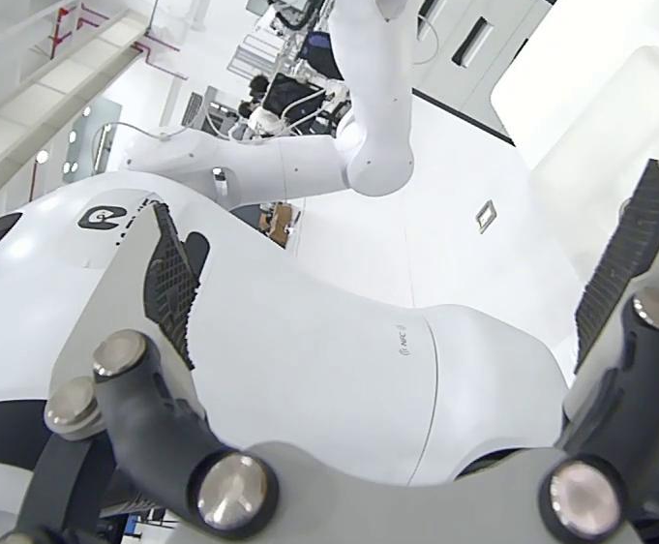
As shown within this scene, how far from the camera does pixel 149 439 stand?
0.255ft

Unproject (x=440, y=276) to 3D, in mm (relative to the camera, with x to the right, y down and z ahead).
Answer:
(470, 30, 2092)

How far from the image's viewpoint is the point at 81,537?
7.9cm

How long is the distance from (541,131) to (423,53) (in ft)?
1.283

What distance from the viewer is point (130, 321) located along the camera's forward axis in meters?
0.096

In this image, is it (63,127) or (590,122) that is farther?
(63,127)

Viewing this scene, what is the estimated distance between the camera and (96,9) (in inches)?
214.27

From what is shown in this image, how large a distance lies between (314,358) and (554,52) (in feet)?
2.111

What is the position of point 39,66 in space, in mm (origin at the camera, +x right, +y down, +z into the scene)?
(-3272, -2286, 5351)

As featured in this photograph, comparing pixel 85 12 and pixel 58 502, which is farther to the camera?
pixel 85 12

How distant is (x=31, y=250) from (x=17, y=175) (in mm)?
5357

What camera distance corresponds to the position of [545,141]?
66.5 centimetres

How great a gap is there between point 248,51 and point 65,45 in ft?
7.800

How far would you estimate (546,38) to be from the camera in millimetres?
735

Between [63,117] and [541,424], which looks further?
[63,117]

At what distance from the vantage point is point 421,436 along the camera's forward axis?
0.463m

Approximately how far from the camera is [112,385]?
8.4 cm

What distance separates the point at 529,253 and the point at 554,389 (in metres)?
1.087

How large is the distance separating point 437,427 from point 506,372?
0.327ft

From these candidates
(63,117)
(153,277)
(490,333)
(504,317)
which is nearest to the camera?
(153,277)

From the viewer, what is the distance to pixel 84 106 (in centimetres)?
526.5

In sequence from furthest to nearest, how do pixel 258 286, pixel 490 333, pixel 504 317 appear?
pixel 504 317
pixel 490 333
pixel 258 286

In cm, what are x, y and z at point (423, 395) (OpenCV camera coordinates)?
(8.7, 12.0, 47.3)
